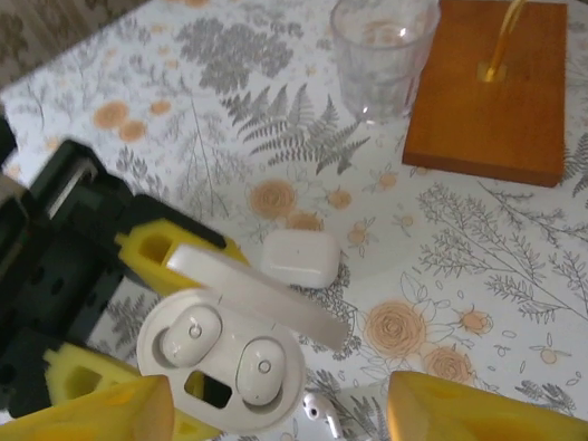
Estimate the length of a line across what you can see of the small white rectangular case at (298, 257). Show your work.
Actual size ≈ 5.7 cm
Endpoints: (262, 252), (338, 263)
Size in pixels = √((338 − 262)² + (263 − 252)²) = 77 px
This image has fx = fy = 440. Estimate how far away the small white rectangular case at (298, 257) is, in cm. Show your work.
Depth = focal length × actual size / size in pixels = 440 × 5.7 / 77 = 32.6 cm
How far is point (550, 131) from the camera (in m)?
0.35
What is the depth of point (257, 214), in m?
0.37
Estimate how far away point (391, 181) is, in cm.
36.9
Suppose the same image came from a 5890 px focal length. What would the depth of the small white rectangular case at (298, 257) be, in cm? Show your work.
Depth = focal length × actual size / size in pixels = 5890 × 5.7 / 77 = 436.0 cm
